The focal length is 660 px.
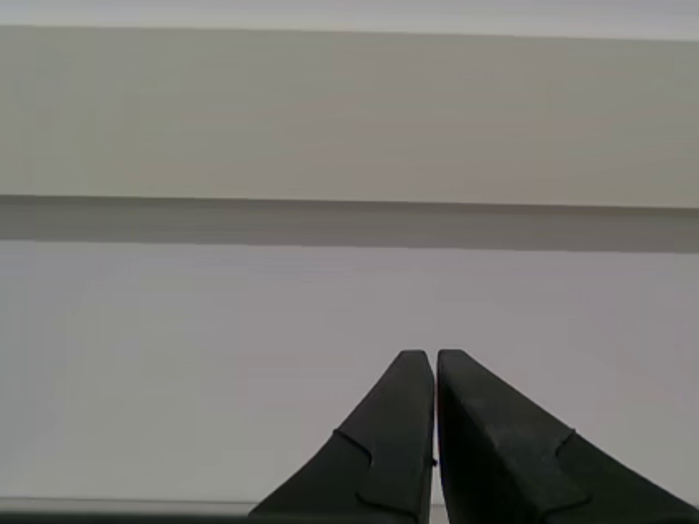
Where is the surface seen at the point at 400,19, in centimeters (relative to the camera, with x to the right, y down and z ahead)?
(3.6, -17.3, 46.9)

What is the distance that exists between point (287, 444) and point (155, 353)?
5.60 inches

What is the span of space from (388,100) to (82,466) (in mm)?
421

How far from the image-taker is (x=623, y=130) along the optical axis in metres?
0.463

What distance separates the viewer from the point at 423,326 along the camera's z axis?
553 millimetres

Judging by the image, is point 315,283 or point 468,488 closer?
point 468,488

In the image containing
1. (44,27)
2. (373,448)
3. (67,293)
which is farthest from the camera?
(67,293)

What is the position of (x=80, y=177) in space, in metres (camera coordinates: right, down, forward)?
(-0.192, -0.061, 0.476)

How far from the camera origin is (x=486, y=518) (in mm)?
73

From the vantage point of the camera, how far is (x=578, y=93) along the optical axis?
0.454 m

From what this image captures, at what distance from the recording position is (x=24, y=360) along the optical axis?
557mm

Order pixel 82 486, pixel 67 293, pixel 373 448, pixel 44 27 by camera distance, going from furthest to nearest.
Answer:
pixel 82 486
pixel 67 293
pixel 44 27
pixel 373 448

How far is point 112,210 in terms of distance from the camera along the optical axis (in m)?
0.516

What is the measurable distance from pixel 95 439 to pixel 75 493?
63 mm

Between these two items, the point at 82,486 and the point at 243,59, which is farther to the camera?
the point at 82,486

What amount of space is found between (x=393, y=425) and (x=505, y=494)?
0.015 metres

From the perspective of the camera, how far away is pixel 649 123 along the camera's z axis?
46.1cm

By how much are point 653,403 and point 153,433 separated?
17.59 inches

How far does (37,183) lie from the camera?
0.479 metres

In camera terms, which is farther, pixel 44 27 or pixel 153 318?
pixel 153 318

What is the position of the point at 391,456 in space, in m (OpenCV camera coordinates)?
(0.004, 0.020, 0.068)

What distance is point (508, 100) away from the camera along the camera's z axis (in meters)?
0.456

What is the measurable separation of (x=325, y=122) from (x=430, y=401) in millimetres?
396
